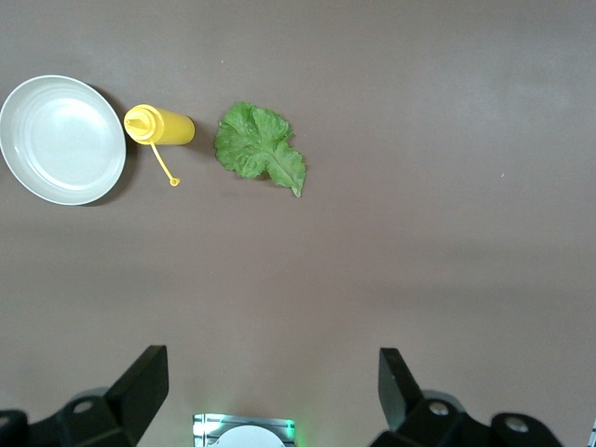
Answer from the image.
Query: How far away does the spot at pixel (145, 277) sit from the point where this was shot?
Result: Approximately 0.634 metres.
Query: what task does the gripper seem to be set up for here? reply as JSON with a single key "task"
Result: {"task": "picking and placing food-related items"}
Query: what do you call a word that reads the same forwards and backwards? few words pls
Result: a palindrome
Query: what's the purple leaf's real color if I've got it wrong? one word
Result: Green
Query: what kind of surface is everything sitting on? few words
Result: plain grayish-brown flat surface
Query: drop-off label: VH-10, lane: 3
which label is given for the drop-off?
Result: The drop-off label is VH-10.
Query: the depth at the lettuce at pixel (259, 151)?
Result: Looks like 0.566 metres.
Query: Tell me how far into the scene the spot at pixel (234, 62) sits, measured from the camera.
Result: I'd say 0.552 metres.
